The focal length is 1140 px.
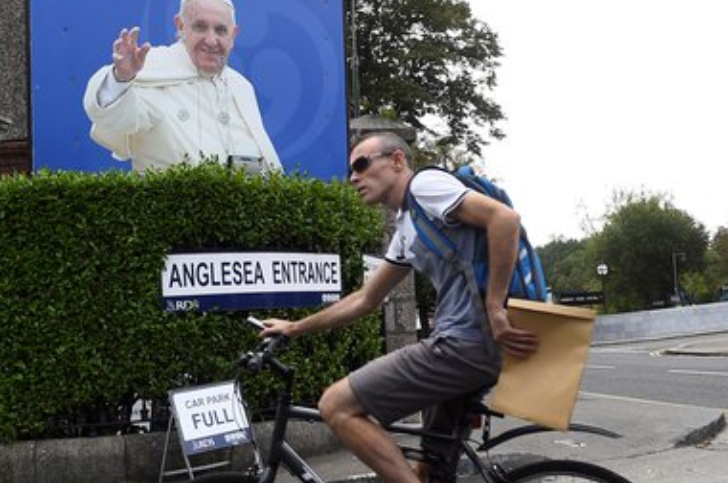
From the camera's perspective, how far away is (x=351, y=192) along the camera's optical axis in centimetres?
1046

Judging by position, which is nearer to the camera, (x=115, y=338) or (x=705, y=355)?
(x=115, y=338)

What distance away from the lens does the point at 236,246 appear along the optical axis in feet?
30.7

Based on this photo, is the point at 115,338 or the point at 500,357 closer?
the point at 500,357

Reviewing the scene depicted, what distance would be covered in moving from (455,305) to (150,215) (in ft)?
17.3

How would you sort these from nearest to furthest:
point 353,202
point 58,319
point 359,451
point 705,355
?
point 359,451, point 58,319, point 353,202, point 705,355

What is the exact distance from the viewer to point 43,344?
862 centimetres

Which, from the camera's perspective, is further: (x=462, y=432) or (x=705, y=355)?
(x=705, y=355)

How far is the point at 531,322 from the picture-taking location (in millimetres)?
3991

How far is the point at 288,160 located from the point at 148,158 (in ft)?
5.79

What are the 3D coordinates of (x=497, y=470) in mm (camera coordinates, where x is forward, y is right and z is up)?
(4017, 467, -804)

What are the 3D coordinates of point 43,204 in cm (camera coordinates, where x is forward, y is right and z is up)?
(872, -248, 29)

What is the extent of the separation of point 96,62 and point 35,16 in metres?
0.84

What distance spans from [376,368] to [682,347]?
1456 inches

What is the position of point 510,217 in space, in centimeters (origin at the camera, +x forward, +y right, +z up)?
(391, 50, 8)

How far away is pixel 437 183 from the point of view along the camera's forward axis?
160 inches

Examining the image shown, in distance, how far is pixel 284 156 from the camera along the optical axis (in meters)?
14.0

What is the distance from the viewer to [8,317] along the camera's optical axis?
858 centimetres

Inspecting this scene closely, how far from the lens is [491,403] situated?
13.2 ft

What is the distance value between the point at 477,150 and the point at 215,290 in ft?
106

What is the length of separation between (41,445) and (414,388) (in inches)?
211

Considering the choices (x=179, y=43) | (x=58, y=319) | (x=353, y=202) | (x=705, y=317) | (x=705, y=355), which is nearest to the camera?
(x=58, y=319)

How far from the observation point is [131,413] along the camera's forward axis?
356 inches
